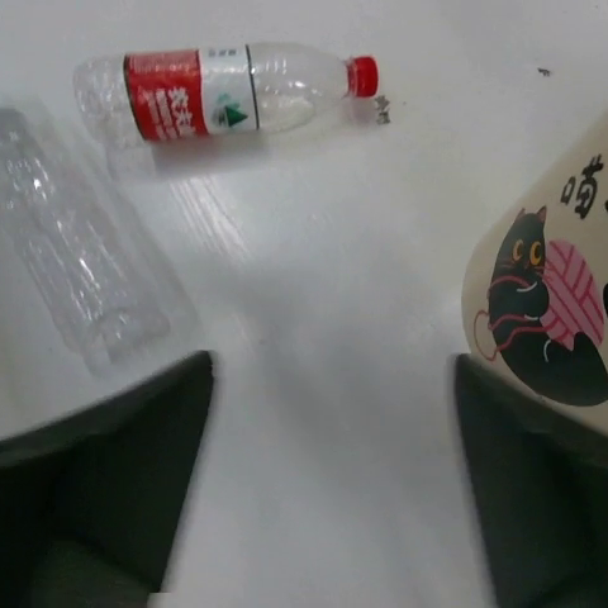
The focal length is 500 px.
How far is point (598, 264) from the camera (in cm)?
23.2
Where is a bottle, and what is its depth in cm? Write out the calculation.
Pixel: (270, 88)
Edge pixels: (78, 105), (377, 75)
Size in the image = √((377 - 78)² + (105 - 75)²) = 301 px
Real size ≈ 22.6 cm
Distance from the camera = focal length · real size / size in the image = 500 · 22.6 / 301 = 37.5 cm
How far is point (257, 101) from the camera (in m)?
0.375
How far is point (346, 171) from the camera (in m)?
0.421
